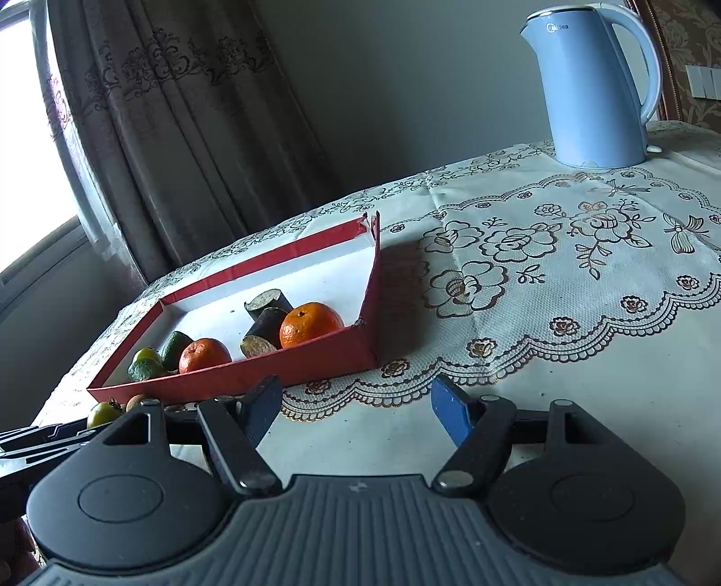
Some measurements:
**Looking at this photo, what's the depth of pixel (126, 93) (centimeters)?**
62.2cm

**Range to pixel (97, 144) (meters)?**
0.603m

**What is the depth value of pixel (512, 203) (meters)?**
0.333m

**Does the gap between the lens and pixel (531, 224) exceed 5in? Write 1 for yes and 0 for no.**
1

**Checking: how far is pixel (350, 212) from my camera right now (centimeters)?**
51.7cm

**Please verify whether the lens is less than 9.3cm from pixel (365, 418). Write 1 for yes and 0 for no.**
0

